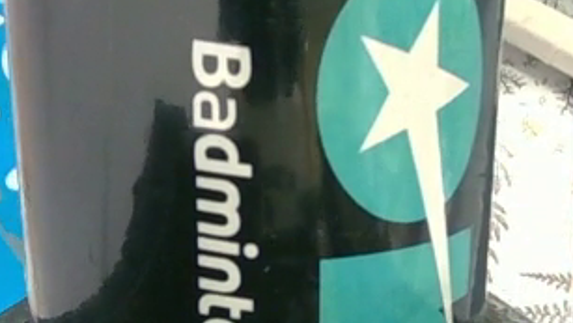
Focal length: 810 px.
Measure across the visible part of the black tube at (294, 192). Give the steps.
Actual size ≈ 5.5 cm
Edge pixels: (23, 192), (489, 192)
Size in the image = 489 − 23 = 466 px
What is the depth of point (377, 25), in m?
0.079
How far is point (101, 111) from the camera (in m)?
0.083
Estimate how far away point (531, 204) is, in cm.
37.1
